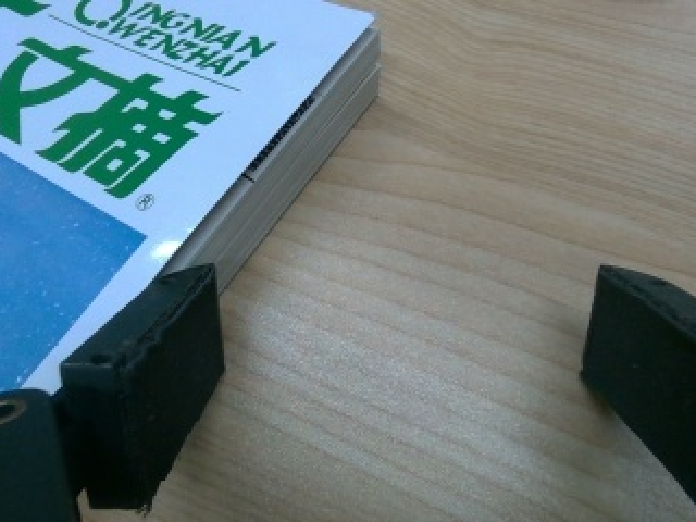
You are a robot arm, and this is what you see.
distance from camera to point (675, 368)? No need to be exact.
7 centimetres

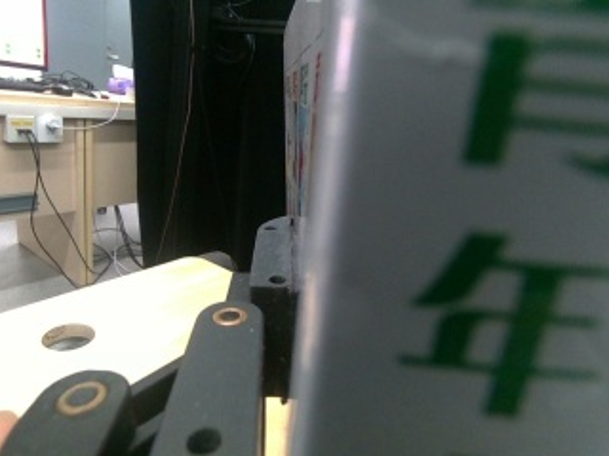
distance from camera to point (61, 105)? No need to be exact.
136 centimetres

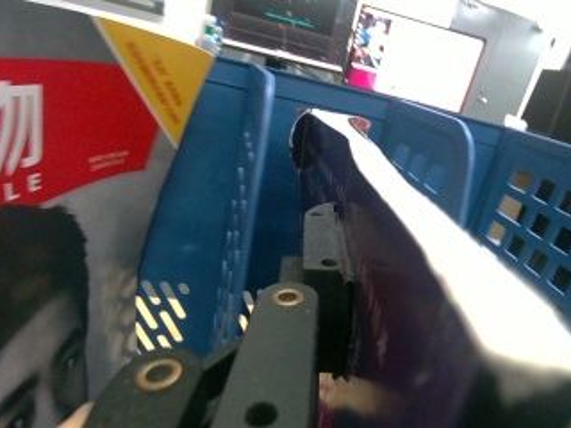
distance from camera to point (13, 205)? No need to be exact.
13 centimetres

